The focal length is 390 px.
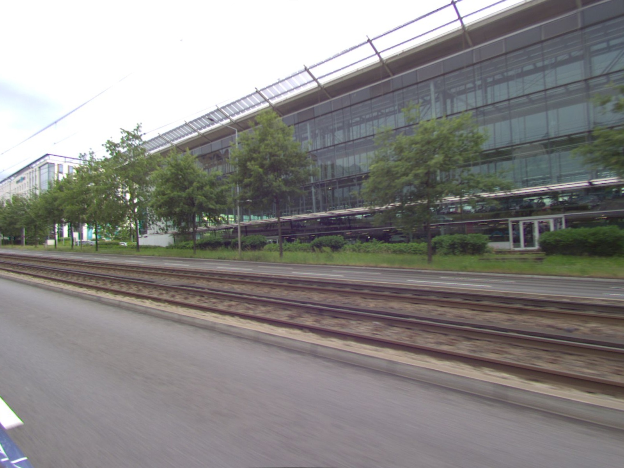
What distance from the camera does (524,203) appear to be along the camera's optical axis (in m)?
47.8

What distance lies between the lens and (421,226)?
73.1 ft

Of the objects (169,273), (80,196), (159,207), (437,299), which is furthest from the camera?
(80,196)

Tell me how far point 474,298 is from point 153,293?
8.99 m

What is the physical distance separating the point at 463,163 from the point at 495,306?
13.3m

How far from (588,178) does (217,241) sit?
36.1 meters

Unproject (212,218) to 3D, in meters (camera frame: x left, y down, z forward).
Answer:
(10.09, -1.51, 39.04)

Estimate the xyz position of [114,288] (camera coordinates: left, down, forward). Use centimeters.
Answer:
(672, 181, 1295)

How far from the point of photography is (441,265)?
21901 mm

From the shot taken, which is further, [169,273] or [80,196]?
[80,196]

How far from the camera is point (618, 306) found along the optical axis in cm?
796

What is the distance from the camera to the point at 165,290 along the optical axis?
39.2ft

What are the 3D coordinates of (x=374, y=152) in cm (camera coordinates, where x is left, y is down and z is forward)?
(-360, -459, 2270)

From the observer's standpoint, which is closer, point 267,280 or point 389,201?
point 267,280

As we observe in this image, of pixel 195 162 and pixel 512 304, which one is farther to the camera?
pixel 195 162

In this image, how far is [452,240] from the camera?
1109 inches

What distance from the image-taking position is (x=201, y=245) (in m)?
47.3

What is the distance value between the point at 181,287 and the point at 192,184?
2636cm

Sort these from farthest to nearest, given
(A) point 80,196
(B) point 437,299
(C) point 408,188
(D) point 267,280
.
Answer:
(A) point 80,196
(C) point 408,188
(D) point 267,280
(B) point 437,299

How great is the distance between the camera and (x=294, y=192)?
1140 inches

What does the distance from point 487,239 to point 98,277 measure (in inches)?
940

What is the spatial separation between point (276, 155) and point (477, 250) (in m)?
15.5

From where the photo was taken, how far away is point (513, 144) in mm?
31995
